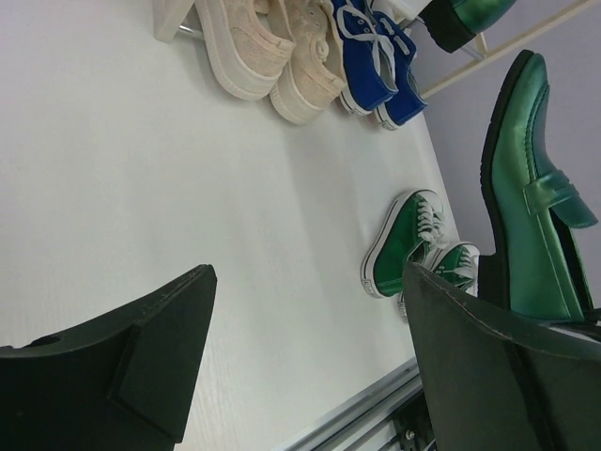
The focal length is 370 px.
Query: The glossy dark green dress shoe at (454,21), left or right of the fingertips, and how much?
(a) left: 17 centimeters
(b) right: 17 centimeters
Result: b
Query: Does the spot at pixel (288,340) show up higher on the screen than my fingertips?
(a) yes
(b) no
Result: b
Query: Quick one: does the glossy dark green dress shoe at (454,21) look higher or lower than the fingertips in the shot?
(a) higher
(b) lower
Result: a
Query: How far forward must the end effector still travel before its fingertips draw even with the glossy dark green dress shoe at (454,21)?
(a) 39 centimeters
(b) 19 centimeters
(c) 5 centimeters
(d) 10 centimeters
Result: a
